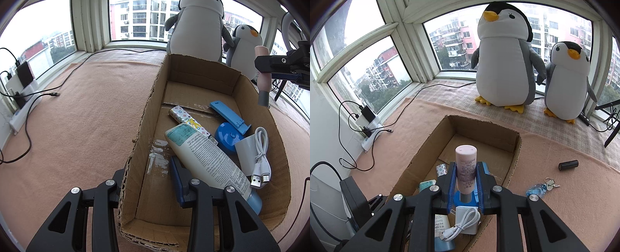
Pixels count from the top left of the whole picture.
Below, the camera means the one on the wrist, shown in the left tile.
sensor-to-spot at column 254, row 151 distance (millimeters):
101
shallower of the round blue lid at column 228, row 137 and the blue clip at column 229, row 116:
round blue lid
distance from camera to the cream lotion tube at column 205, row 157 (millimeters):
102
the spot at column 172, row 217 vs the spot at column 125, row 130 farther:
spot at column 125, row 130
